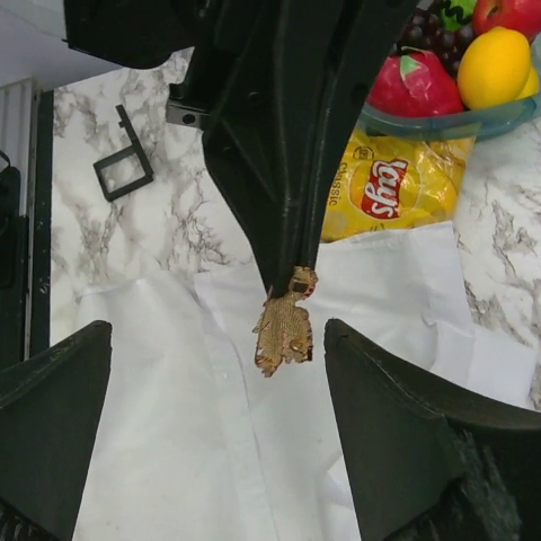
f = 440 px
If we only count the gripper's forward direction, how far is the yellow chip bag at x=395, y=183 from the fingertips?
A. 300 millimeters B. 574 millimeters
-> A.
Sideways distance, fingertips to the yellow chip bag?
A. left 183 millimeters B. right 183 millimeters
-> B.
